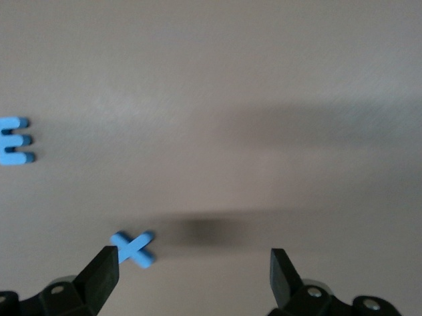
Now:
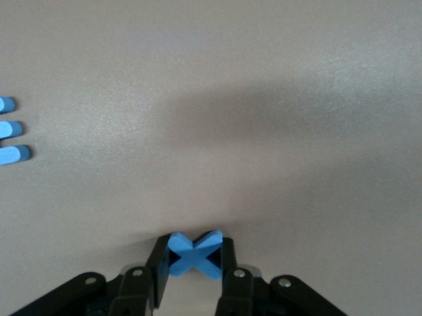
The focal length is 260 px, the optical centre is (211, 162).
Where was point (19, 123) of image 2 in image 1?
[29, 135]
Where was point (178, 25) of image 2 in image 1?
[147, 82]
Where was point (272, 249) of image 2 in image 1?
[199, 256]
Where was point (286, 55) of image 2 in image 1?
[224, 114]
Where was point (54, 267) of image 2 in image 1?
[40, 241]
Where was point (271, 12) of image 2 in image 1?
[216, 81]
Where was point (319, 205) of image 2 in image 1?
[238, 229]
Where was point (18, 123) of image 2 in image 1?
[28, 135]
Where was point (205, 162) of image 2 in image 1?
[156, 184]
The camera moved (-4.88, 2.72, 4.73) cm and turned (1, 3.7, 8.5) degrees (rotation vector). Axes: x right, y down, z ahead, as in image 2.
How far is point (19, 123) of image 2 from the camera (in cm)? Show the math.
Match in image 1: (29, 135)
Lens distortion: small
With the camera's turn undone = (29, 135) rotated by (-1, -3.7, -8.5) degrees = (1, 168)
Shift in y = 168 − 123 = 45 px
Pixels from centre = 168 − 162 = 6 px
Depth = (focal length × move down − pixels from centre × move ahead) / shift = (260 × 2.72 − 6 × 4.73) / 45 = (707.2 − 28.38) / 45 = 678.82 / 45 = 15.1 cm
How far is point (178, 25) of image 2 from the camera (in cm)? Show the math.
Match in image 1: (147, 82)
Lens distortion: small
With the camera's turn undone = (147, 82) rotated by (-1, -3.7, -8.5) degrees = (118, 97)
Shift in y = 97 − 25 = 72 px
Pixels from centre = 97 − 162 = -65 px
Depth = (focal length × move down − pixels from centre × move ahead) / shift = (260 × 2.72 − (-65) × 4.73) / 72 = (707.2 − (-307.45)) / 72 = 1014.65 / 72 = 14.1 cm
